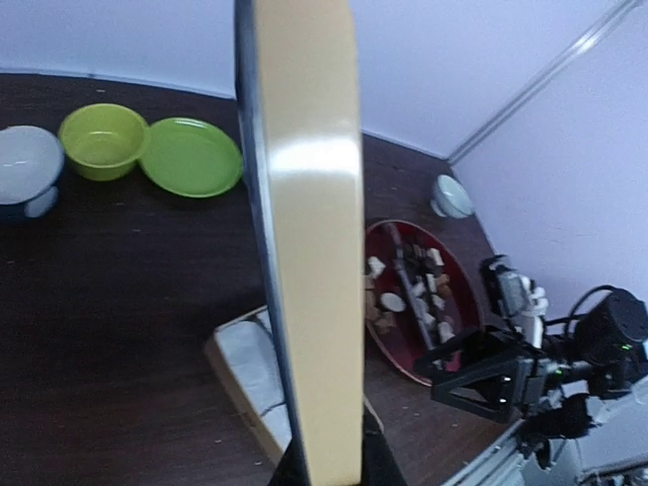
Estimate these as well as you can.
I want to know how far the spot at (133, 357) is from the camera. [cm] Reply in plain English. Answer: In this image, the depth of the spot at (133, 357) is roughly 28.6cm.
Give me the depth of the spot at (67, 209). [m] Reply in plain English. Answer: The spot at (67, 209) has a depth from the camera of 0.308m.
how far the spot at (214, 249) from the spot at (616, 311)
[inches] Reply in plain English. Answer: Going straight from the spot at (214, 249) to the spot at (616, 311) covers 17.1in.
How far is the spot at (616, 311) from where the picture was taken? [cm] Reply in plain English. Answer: In camera coordinates, the spot at (616, 311) has a depth of 22.5cm.
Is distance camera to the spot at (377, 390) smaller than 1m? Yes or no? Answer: yes
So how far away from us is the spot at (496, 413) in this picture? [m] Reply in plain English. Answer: From the lens, the spot at (496, 413) is about 0.247m away.
